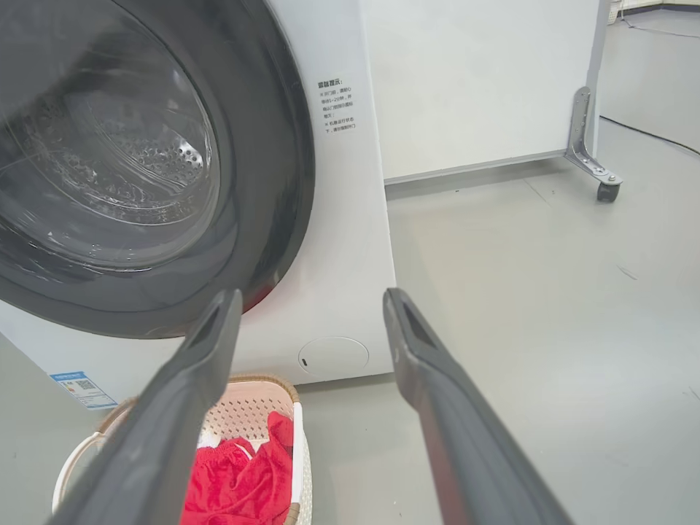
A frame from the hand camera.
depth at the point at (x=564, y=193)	105.7 centimeters.
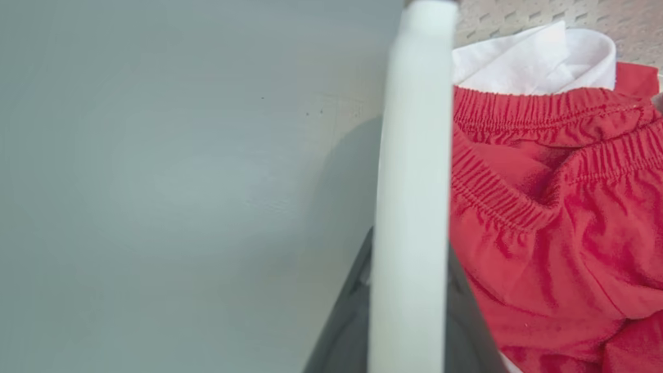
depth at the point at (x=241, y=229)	21.6 centimeters.
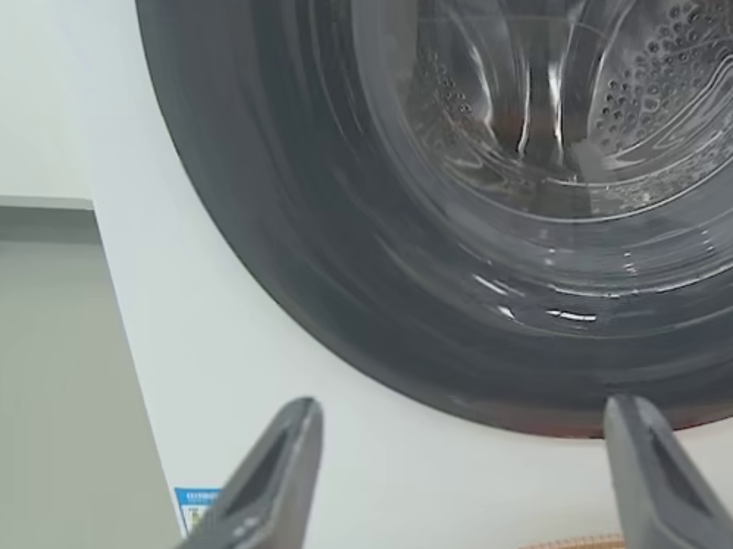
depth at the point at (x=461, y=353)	47.0 centimeters.
